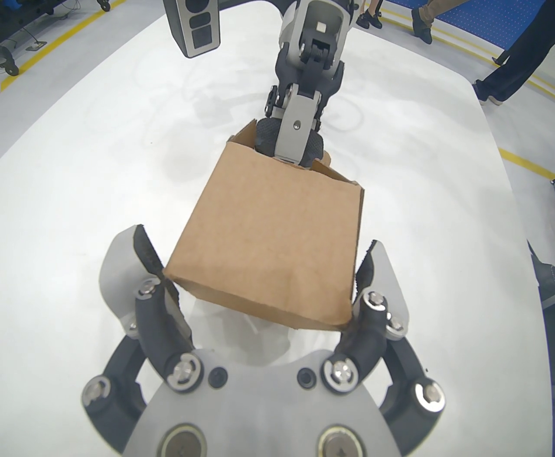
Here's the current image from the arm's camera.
What's the length of the vector from the spot at (283, 86) to the brown cardboard carton near (277, 202)?
Answer:
Around 9.6 centimetres.
What's the length of the vector from the spot at (416, 180) to the spot at (226, 113)?
Answer:
Around 24.0 centimetres.
What's the length of the vector from the spot at (447, 71) to the spot at (166, 41)?
Answer:
Around 54.3 centimetres.
